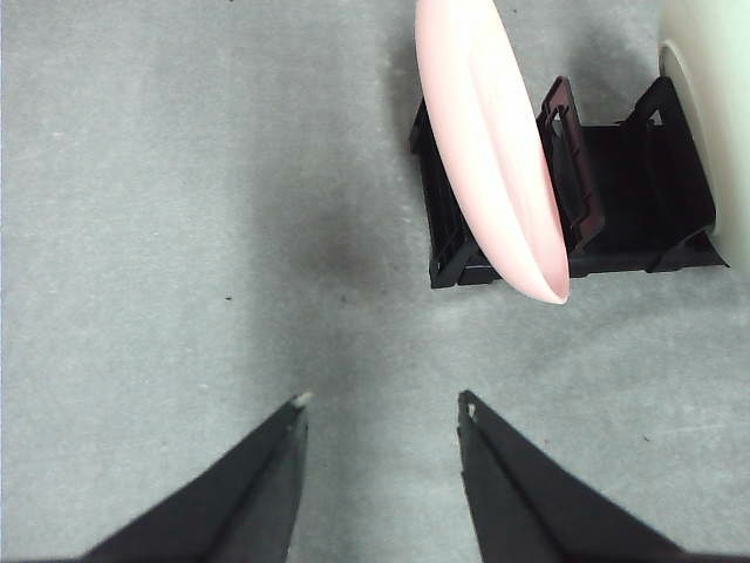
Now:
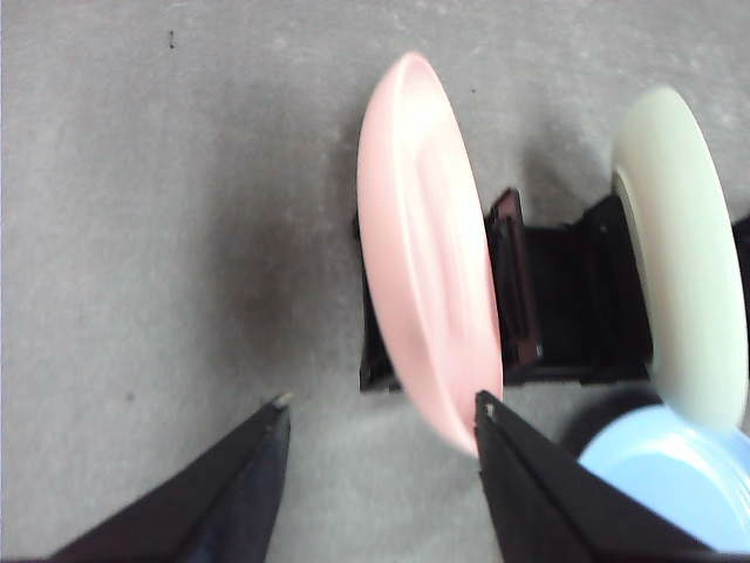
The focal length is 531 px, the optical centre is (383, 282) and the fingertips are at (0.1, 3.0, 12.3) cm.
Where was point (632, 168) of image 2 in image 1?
[680, 33]
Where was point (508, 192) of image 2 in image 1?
[558, 82]
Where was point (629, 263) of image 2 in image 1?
[687, 142]
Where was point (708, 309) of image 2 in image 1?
out of view
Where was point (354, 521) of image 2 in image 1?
[438, 397]
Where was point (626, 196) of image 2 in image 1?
[677, 68]
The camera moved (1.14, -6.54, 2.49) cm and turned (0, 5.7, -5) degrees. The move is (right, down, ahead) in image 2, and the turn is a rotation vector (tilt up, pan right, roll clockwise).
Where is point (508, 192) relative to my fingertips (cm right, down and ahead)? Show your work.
In image 1: (558, 82)
Lens distortion: small
Without the rotation = (558, 82) rotated by (0, -5.7, 5) degrees = (517, 101)
Shift in y = 101 - 192 = -91 px
Pixels from centre = 101 - 282 = -181 px
Depth = (focal length · move down - pixels from centre · move ahead) / shift = (531 · (-6.54) - (-181) · 2.49) / (-91) = (-3472.74 - (-450.69)) / (-91) = -3022.05 / (-91) = 33.2 cm
Right of the camera = (x - centre x) · depth / focal length = (508 - 383) · 33.2 / 531 = 7.8 cm
Down from the camera = (y - centre y) · depth / focal length = (192 - 282) · 33.2 / 531 = -5.6 cm
From the fingertips = (right, down, depth) - fingertips = (7.8, -5.6, 33.2) - (0.1, 3.0, 12.3) = (7.7, -8.6, 20.9) cm
Between the fingers? no
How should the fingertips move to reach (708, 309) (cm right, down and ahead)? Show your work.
In image 1: out of view, so can't triangulate
Estimated depth ≈ 23.8 cm
Right of the camera ≈ 14.4 cm
Down from the camera ≈ 1.2 cm
From the fingertips = (right, down, depth) - fingertips = (14.4, 1.2, 23.8) - (0.1, 3.0, 12.3) = (14.3, -1.8, 11.5) cm
Between the fingers? no
